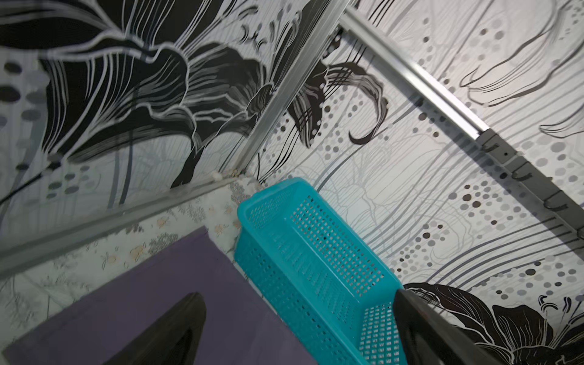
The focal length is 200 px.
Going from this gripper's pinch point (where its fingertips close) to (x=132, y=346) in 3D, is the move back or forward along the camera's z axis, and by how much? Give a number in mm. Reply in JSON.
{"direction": "back", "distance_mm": 33}

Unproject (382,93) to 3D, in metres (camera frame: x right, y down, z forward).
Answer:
(0.196, -0.182, 0.452)

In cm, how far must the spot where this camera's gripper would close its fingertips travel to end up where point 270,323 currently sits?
29.3

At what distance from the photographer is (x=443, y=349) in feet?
0.209

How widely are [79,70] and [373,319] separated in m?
0.569

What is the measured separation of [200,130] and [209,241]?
187 millimetres

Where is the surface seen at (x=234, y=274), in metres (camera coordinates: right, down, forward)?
(-0.101, 0.148, 0.350)

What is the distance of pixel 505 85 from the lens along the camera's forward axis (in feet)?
1.201

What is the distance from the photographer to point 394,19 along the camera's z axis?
40.3cm

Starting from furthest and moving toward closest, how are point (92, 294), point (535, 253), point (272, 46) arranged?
point (535, 253)
point (272, 46)
point (92, 294)

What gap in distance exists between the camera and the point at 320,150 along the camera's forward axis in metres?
0.538

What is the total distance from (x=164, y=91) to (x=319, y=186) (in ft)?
1.316

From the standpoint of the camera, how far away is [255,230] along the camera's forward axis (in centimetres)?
31.5

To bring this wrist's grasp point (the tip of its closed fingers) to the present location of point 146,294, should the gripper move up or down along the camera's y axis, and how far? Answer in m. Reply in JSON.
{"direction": "down", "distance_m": 0.082}

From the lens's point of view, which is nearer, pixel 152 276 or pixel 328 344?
pixel 152 276

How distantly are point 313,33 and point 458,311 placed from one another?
69.3 centimetres

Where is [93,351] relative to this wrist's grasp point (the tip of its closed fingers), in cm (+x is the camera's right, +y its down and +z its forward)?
(-19.8, 10.6, 10.6)

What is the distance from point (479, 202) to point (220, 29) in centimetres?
56.7

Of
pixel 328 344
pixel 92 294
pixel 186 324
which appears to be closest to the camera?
pixel 186 324

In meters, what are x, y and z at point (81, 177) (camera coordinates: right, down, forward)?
(-0.272, -0.006, 0.263)

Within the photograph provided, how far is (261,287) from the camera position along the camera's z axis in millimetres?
353

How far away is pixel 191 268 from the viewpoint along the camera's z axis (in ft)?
1.026

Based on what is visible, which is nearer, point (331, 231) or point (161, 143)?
point (161, 143)

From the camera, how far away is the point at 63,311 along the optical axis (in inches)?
8.14

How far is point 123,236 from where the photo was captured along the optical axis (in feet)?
0.938

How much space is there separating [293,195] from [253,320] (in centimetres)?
27.3

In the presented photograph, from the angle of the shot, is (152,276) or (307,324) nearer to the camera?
(152,276)
